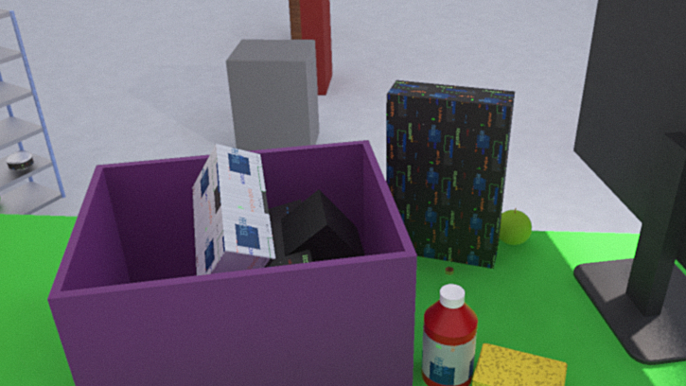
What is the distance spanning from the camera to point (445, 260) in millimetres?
1096

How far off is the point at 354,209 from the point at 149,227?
0.316 m

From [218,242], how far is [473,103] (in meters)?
0.412

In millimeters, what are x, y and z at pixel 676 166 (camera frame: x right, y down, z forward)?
(429, -35, 839)

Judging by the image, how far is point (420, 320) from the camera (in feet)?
3.203

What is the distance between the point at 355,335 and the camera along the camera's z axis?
2.605 feet

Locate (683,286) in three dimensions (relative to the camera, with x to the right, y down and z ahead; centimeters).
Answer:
(52.5, 14.4, 100.8)

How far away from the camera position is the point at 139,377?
2.544 feet

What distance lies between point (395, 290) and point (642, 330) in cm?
40.5

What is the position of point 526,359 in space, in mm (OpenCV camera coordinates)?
(240, 217, 859)

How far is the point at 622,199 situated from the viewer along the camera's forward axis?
1032 millimetres

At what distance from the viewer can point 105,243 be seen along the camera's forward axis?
0.923 metres

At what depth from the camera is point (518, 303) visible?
3.286 feet

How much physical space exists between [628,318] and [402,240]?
408 mm

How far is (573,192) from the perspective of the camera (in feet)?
7.915

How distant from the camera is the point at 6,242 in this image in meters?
1.182
